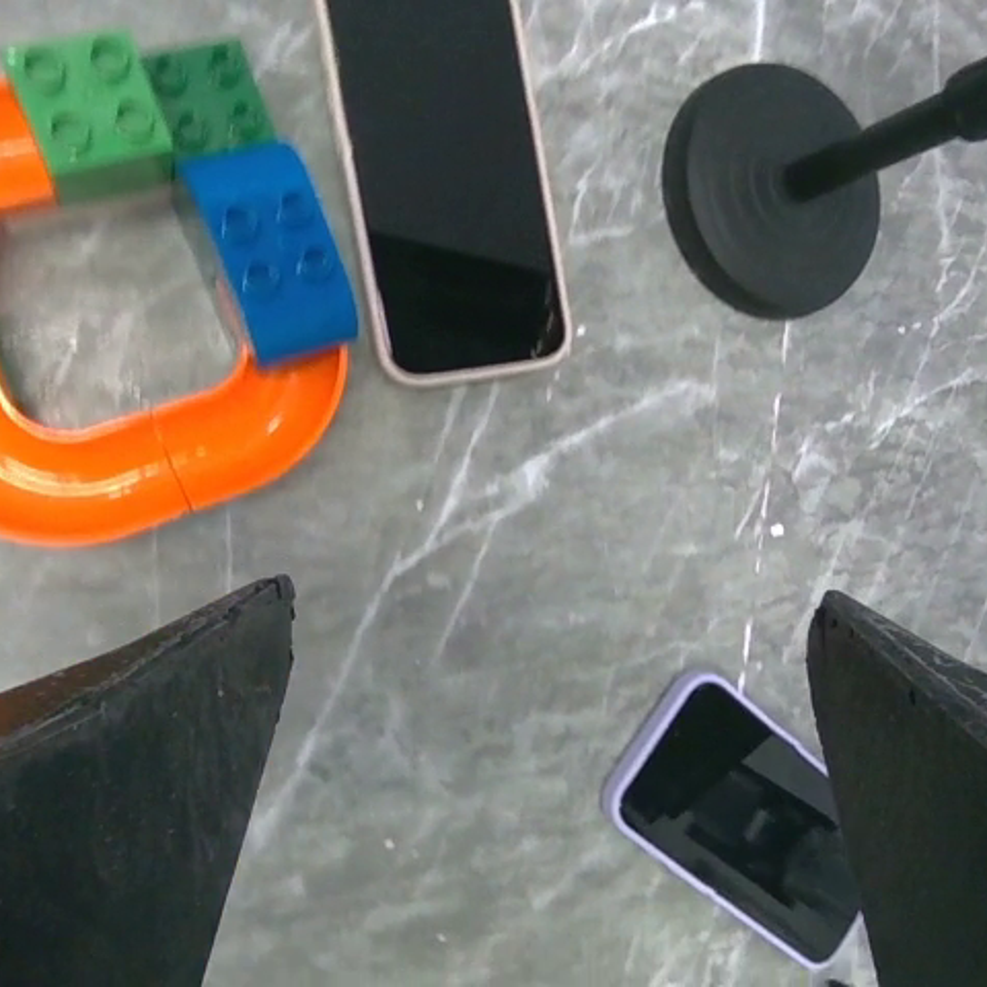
> Looking at the image, is the phone seen at 424,62 situated on the gripper's left or right?
Left
> Distance between end-effector fingertips and the lilac case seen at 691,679?
24 centimetres
> distance camera the phone seen at 424,62
32 centimetres
